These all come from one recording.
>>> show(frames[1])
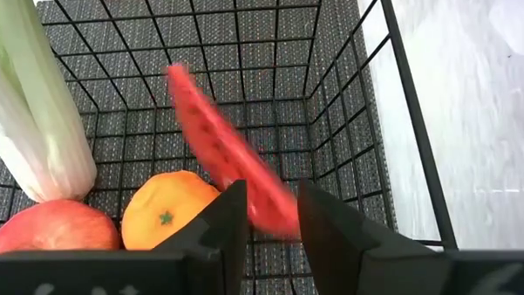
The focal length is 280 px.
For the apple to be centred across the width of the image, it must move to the right.
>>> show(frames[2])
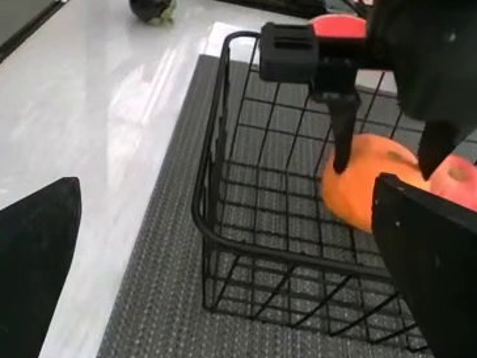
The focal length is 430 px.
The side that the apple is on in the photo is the right.
